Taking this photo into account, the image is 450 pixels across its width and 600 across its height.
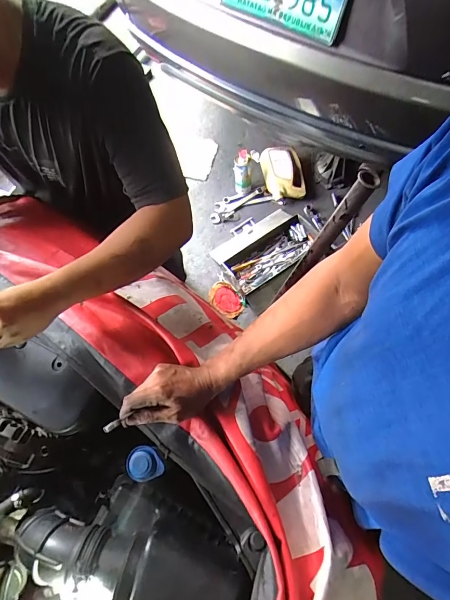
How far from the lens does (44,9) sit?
0.514m

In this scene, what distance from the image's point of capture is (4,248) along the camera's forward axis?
675mm

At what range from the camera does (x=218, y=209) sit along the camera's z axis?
202.9cm

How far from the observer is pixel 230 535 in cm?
52.6

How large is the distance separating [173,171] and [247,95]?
3.478 feet

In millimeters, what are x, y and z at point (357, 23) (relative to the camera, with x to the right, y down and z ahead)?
(382, -795, 1064)

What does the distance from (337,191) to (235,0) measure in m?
1.045

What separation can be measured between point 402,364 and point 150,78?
2520 mm

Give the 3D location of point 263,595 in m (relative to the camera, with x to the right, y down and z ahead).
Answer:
(0.050, 0.387, 0.485)

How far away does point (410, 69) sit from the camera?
105.7 centimetres

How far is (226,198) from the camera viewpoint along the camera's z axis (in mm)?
2044

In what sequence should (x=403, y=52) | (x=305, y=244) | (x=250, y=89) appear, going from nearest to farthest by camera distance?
(x=403, y=52)
(x=250, y=89)
(x=305, y=244)

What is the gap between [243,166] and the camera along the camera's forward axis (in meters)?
1.915

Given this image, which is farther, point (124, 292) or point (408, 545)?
point (124, 292)

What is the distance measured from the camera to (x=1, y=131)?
0.620 m

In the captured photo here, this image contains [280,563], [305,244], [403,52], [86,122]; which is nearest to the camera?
[280,563]

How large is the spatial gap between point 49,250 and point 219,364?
0.409 m

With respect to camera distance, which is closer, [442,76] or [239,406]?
[239,406]

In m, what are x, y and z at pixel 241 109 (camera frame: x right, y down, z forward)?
(0.071, -0.798, 1.554)

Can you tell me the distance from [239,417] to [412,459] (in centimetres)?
32.1

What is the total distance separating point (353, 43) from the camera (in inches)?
43.69

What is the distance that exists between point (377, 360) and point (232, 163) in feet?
6.798

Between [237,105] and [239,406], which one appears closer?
[239,406]
